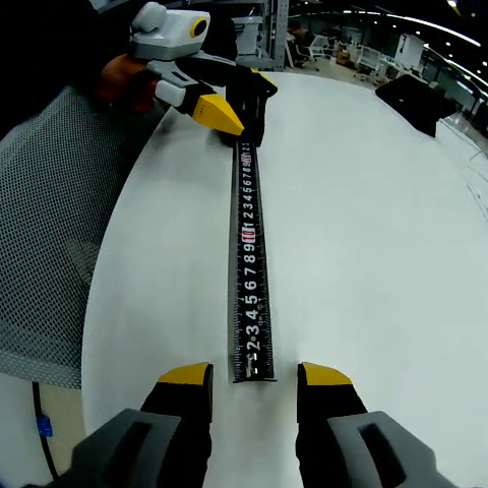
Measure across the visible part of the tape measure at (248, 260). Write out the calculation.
True span ≈ 2.4 cm
Opposite edges: (231, 261), (266, 259)
Span in pixels = √((266 - 231)² + (261 - 259)²) = 35 px
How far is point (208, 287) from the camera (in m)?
0.156
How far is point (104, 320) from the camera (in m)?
0.139
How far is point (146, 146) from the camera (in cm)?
24.2
